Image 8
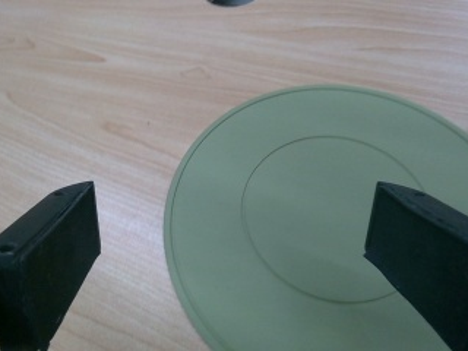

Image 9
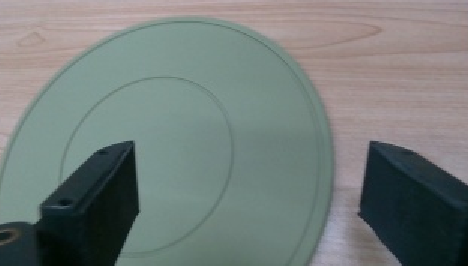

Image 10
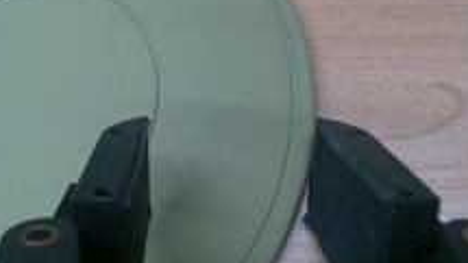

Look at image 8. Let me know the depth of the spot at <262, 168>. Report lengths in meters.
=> 0.165m
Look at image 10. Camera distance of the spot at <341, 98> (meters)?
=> 0.122m
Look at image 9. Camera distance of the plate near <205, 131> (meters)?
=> 0.144m
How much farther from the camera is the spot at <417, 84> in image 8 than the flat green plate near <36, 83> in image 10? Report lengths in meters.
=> 0.060m
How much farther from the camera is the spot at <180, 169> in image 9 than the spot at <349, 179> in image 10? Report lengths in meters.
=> 0.060m
